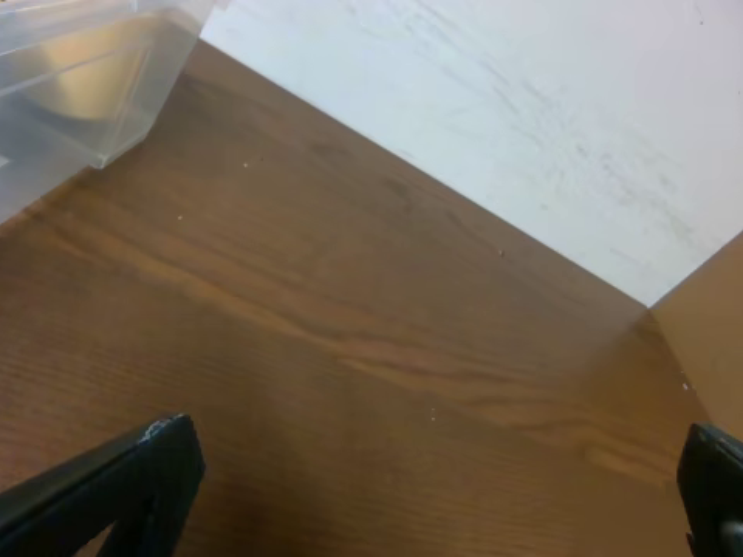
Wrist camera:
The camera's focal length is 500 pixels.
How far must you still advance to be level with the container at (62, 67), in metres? That'd be 0.133 metres.
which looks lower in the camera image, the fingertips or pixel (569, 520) Pixel (569, 520) is lower in the camera image.
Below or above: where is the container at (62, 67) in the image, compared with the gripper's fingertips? The container at (62, 67) appears above the gripper's fingertips in the image.
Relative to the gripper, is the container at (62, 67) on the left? Yes.
